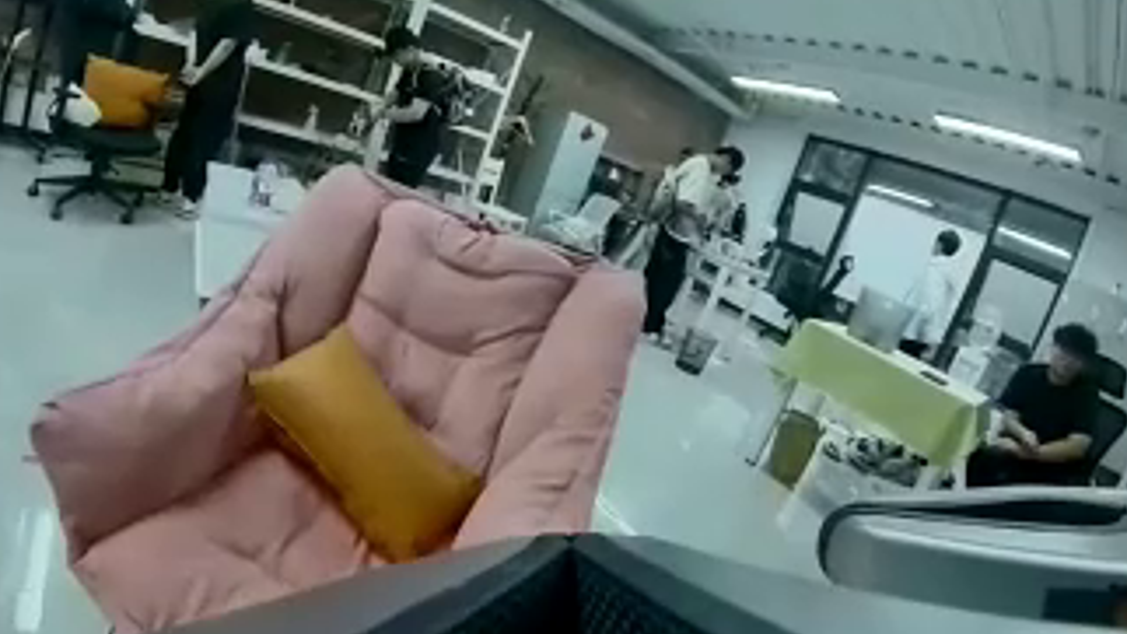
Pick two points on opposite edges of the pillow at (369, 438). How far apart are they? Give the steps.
Physical span ≈ 16.0 cm
Edges: (320, 483), (404, 408)
Span in the image = √((404 − 320)² + (483 − 408)²) = 113 px
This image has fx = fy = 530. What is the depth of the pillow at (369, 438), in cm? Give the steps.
Distance = focal length × physical span / span in the image = 530 × 16.0 / 113 = 75.0 cm
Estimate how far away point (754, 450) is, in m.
2.565
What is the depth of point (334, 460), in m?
0.677
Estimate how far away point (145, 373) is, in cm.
55.2
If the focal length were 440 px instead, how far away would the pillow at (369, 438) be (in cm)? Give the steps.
Distance = focal length × physical span / span in the image = 440 × 16.0 / 113 = 62.3 cm
